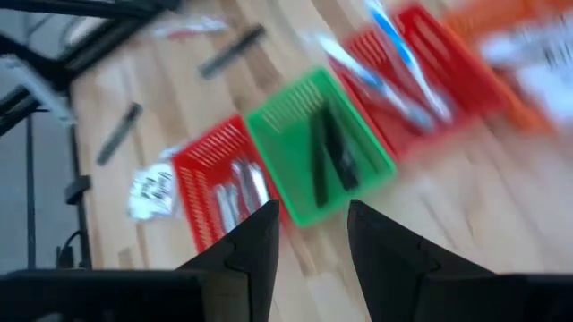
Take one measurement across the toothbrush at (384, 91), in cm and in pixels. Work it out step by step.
Physical size ≈ 16.1 cm
Edge pixels: (319, 40), (434, 129)
Apparent size = √((434 - 319)² + (129 - 40)²) = 145 px
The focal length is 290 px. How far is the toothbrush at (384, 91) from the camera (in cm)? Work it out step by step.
Depth = focal length × physical size / apparent size = 290 × 16.1 / 145 = 32.2 cm
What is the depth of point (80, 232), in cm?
48.4
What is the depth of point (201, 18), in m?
0.515
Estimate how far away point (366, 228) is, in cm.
8.3
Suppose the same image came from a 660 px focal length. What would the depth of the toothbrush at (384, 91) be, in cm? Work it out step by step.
Depth = focal length × physical size / apparent size = 660 × 16.1 / 145 = 73.3 cm
